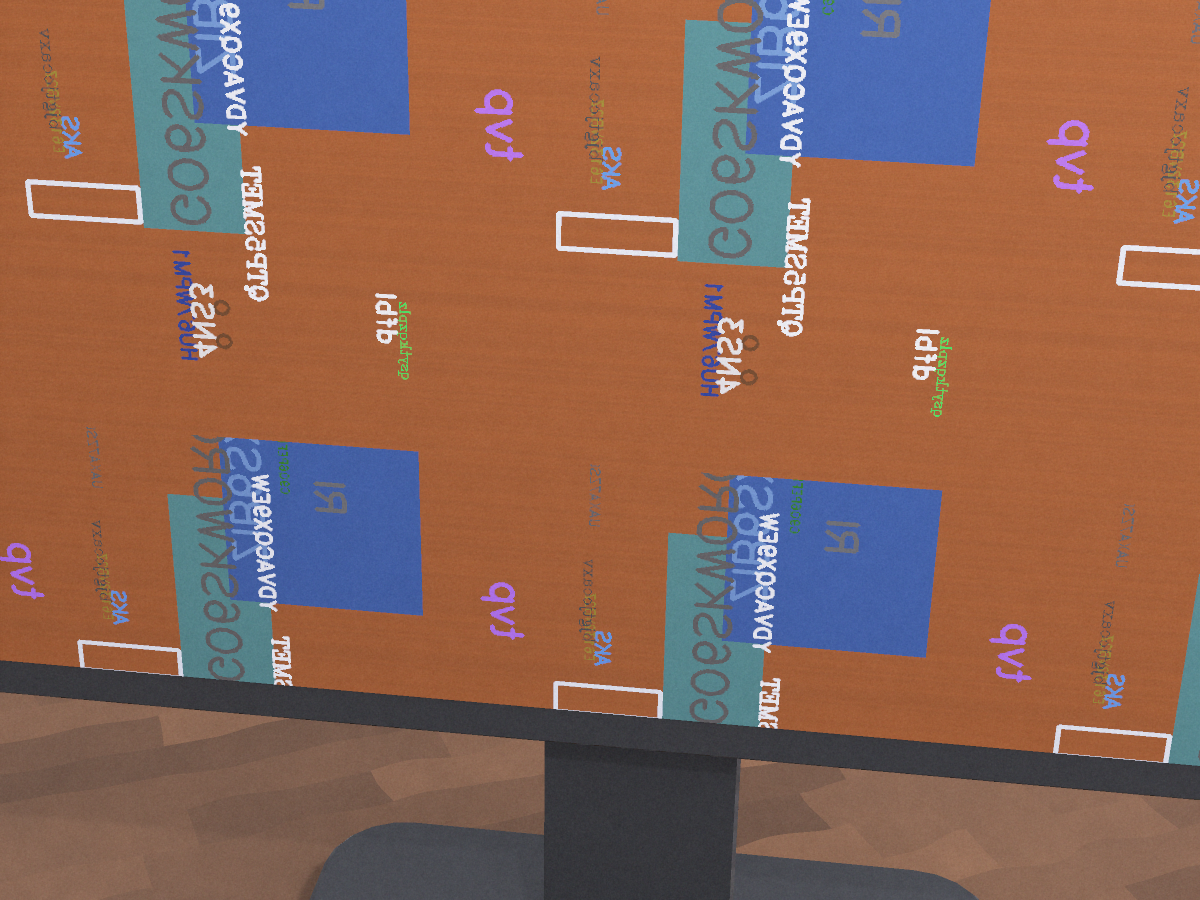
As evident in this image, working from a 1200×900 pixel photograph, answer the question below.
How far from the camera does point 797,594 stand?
54.3 centimetres

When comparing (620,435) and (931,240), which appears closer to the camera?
(931,240)

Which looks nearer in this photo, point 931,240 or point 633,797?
point 931,240

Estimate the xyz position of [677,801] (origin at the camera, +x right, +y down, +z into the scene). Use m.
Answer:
(0.022, 0.101, 0.589)

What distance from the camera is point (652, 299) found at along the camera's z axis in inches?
20.14

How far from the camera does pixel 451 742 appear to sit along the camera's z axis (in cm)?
76.3

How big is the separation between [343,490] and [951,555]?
16.1 centimetres

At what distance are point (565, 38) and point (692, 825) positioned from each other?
23.4 cm

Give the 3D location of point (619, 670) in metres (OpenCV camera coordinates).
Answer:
(0.005, 0.060, 0.560)

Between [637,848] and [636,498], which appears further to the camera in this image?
[637,848]

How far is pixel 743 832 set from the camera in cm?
71.6

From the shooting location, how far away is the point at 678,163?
0.495 m

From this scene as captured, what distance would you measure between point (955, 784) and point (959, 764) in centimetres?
19.0

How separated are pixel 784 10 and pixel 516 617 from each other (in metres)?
0.181

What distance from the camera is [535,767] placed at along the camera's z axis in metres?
0.749

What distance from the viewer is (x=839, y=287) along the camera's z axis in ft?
1.652

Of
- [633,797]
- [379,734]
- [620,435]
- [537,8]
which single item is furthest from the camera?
[379,734]

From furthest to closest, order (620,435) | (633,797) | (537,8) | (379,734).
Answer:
(379,734) → (633,797) → (620,435) → (537,8)

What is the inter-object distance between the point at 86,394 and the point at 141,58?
9.5 cm

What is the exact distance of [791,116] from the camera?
48.6cm

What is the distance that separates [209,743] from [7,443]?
9.18 inches

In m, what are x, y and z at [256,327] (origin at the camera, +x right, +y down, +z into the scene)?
(-0.089, -0.032, 0.530)

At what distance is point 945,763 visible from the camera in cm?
56.0
